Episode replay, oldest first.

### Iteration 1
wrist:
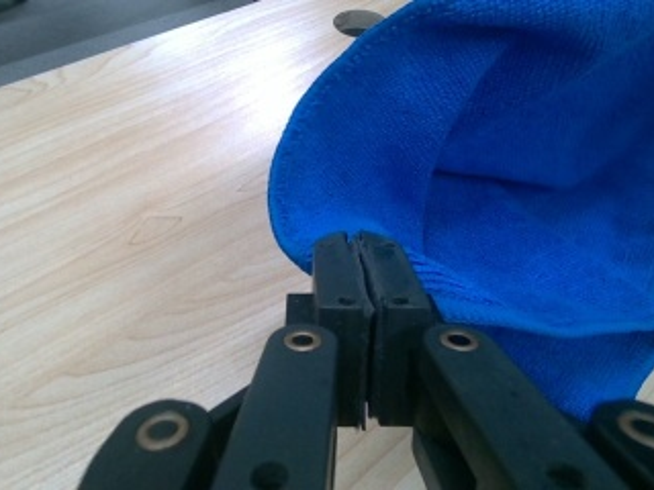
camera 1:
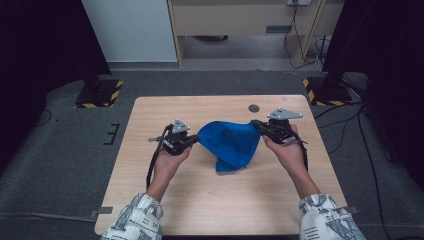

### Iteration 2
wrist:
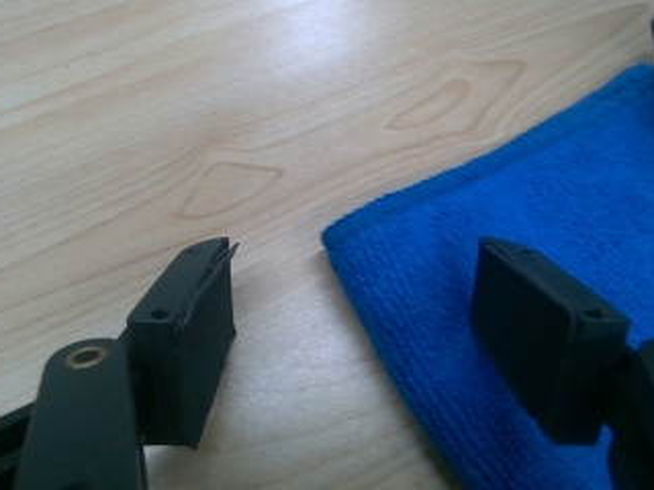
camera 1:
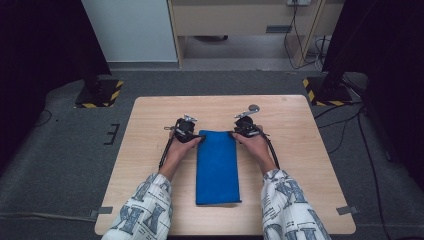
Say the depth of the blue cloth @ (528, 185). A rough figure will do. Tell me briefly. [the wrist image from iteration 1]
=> The camera is 19 centimeters from the blue cloth @ (528, 185).
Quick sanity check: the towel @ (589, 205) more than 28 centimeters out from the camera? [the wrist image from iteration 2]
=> no
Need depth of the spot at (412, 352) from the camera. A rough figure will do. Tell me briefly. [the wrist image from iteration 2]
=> Close to 9 centimeters.
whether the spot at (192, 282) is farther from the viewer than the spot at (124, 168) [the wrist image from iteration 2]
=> no
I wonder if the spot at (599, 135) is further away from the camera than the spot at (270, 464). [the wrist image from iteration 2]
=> yes
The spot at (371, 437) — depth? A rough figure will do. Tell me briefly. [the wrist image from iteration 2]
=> I'd say 10 centimeters.
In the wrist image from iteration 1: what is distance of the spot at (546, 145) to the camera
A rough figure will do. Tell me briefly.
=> The camera is 18 centimeters from the spot at (546, 145).
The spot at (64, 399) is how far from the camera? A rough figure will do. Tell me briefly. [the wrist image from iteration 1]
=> It's roughly 19 centimeters from the lens.
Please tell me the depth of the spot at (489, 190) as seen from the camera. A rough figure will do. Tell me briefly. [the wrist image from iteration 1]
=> The spot at (489, 190) sits about 19 centimeters away.
